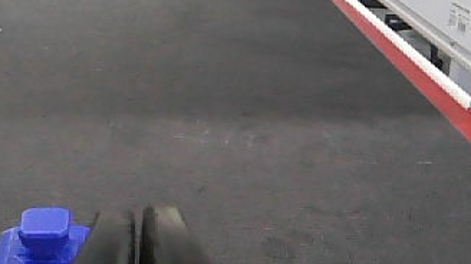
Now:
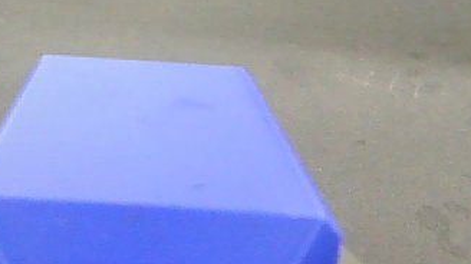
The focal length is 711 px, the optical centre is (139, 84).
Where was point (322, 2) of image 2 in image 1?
[156, 78]
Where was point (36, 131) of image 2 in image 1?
moved
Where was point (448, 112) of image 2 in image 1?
[282, 156]
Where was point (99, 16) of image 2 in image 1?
out of view
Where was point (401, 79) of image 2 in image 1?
[235, 134]
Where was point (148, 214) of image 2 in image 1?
moved
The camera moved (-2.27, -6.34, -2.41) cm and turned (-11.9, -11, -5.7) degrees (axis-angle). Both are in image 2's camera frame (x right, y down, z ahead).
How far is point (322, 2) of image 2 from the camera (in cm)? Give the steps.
Same point in image 1: (156, 78)
Lens distortion: small
Without the rotation = (156, 78) rotated by (11.9, 11, 5.7) degrees = (305, -65)
Parallax in y = -65 - 2 = -67 px
Pixels from centre = -65 - 84 = -149 px
Depth = (focal length · move down - pixels from centre · move ahead) / parallax = (711 · (-6.34) - (-149) · (-2.41)) / (-67) = (-4507.74 - 359.09) / (-67) = -4866.83 / (-67) = 72.6 cm
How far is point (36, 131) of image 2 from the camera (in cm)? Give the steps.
Same point in image 1: it moved, so can't triangulate
Depth by eye ≈ 10.9 cm
